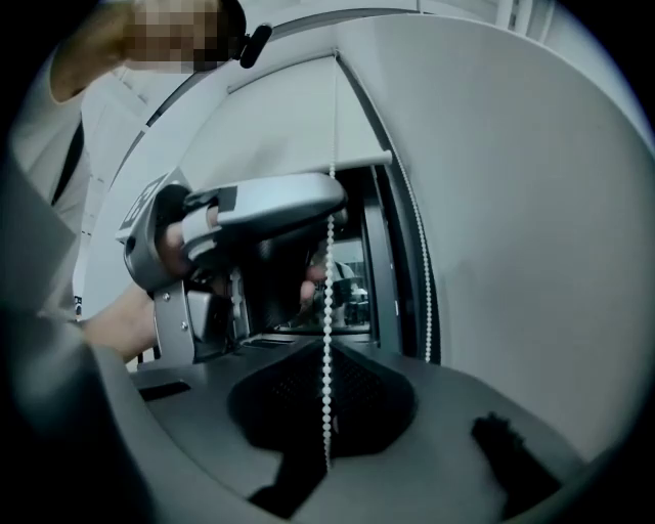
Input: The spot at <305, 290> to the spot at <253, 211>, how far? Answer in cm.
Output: 7.4
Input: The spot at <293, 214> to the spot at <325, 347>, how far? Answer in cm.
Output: 9.2
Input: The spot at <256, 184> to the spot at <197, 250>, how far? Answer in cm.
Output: 5.7
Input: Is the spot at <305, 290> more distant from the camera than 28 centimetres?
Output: no
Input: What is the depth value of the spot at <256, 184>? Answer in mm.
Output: 82
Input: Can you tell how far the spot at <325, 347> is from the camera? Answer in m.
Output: 0.101
